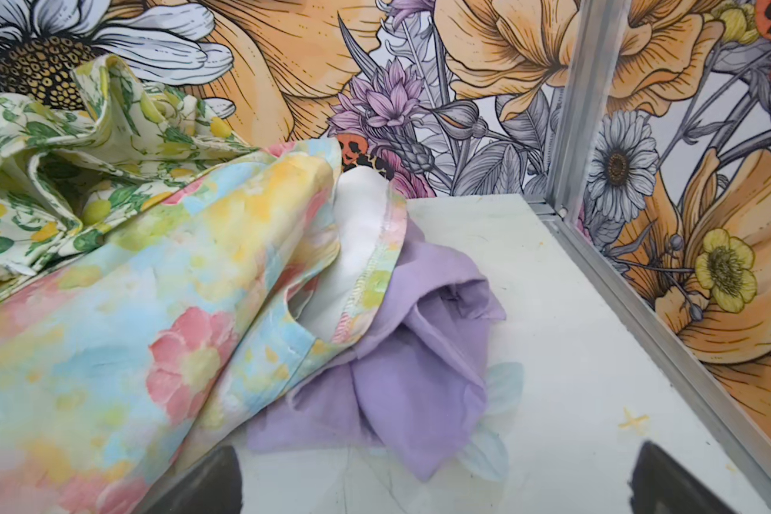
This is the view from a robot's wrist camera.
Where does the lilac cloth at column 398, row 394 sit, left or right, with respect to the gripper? Easy: left.
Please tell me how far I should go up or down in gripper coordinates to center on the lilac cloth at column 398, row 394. It's 7.0 centimetres down.
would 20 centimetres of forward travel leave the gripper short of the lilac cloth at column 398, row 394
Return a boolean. False
